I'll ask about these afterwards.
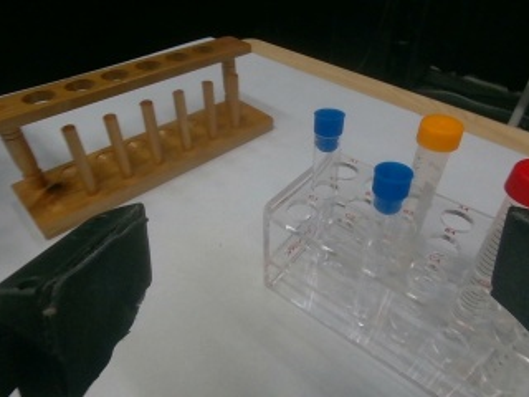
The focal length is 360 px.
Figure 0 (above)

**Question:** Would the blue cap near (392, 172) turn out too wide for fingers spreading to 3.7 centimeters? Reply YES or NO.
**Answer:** NO

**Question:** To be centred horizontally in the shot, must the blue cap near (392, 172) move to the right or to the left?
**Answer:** left

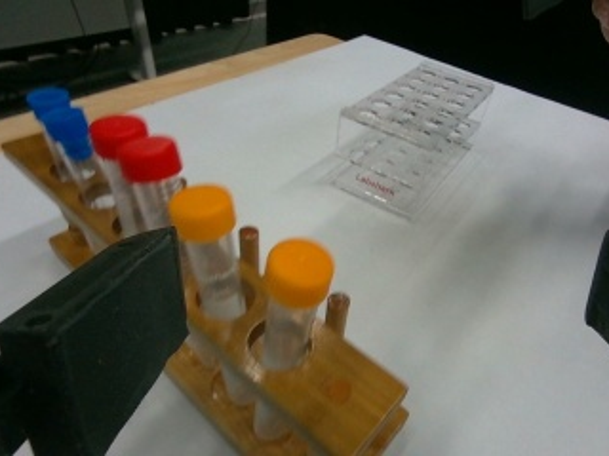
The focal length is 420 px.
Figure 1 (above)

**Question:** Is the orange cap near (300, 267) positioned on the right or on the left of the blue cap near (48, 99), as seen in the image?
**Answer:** right

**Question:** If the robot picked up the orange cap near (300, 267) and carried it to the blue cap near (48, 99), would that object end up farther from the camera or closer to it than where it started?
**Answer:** farther

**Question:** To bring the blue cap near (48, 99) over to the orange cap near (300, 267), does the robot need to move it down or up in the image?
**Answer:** down

